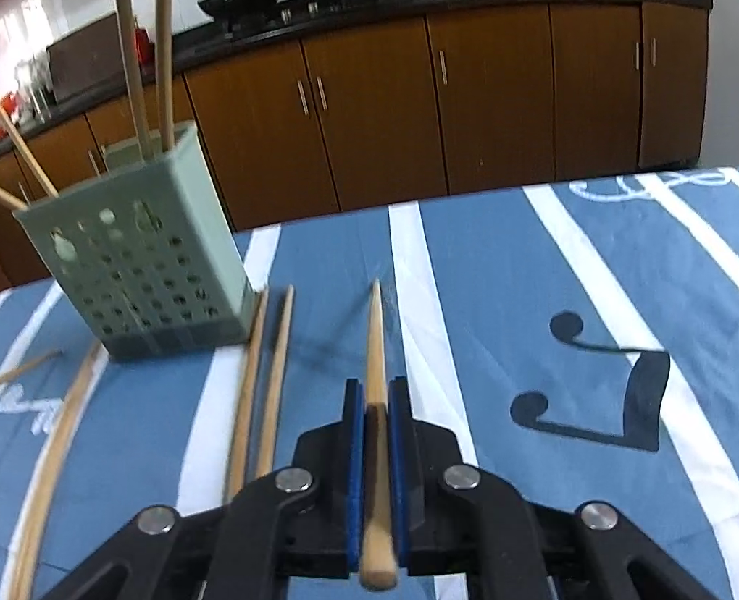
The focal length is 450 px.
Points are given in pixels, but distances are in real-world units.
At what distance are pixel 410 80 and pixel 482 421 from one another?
1274 millimetres

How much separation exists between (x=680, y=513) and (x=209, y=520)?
0.203m

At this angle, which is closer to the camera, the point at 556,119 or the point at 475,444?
the point at 475,444

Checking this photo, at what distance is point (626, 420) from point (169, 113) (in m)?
0.287

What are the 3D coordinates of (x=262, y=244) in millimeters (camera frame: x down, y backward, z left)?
(-51, -402, 99)

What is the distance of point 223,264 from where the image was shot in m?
0.278

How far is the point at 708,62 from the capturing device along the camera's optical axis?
119.8 centimetres

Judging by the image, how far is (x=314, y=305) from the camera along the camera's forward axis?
12.76 inches

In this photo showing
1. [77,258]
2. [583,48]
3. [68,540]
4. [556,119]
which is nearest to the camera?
[68,540]

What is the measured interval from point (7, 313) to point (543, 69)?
5.013 feet

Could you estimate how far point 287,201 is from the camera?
1479mm

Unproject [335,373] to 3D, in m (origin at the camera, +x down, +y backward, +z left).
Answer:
(0.045, -0.270, 0.021)

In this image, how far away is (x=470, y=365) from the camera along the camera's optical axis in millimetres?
255

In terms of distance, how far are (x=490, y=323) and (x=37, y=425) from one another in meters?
0.349

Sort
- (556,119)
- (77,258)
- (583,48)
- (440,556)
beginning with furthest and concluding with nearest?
(556,119) > (583,48) > (77,258) > (440,556)

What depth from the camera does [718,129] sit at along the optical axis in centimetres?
129.7

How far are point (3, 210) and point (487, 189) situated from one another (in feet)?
6.255

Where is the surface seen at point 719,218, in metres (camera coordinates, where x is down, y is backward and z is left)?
(-0.073, -0.319, -0.330)

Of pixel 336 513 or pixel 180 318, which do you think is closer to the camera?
pixel 336 513

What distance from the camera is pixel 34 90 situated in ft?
4.697

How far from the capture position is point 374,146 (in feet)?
4.552

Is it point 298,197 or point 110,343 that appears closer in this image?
point 110,343

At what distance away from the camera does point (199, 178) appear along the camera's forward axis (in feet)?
0.813
